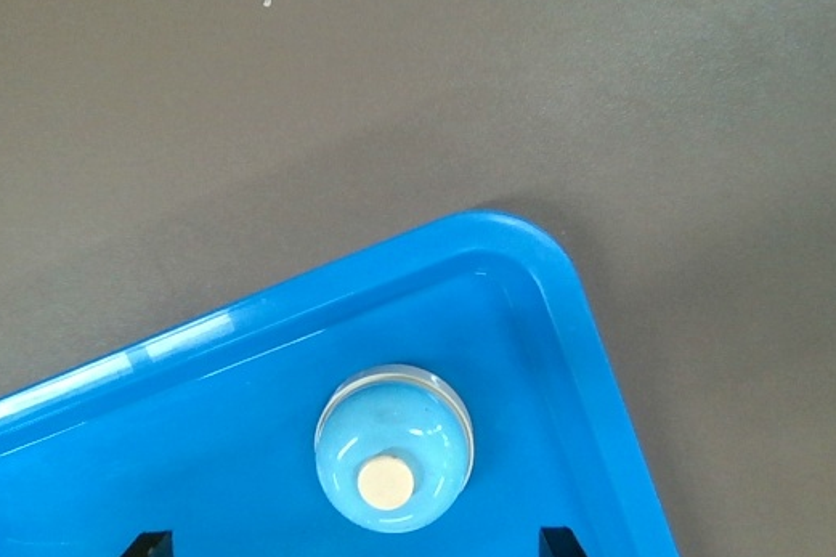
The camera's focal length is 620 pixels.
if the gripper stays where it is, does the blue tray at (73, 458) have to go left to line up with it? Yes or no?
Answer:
no
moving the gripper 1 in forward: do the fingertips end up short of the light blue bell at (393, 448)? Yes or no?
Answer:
yes
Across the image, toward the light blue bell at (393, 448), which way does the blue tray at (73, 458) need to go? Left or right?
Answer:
right
